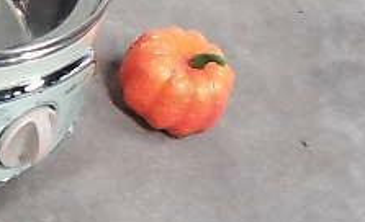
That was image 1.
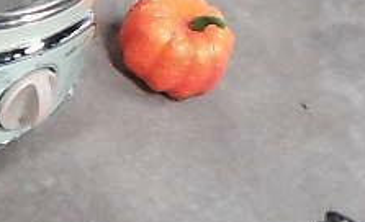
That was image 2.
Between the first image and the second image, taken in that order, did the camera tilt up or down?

Down.

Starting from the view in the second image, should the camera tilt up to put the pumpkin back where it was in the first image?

Yes.

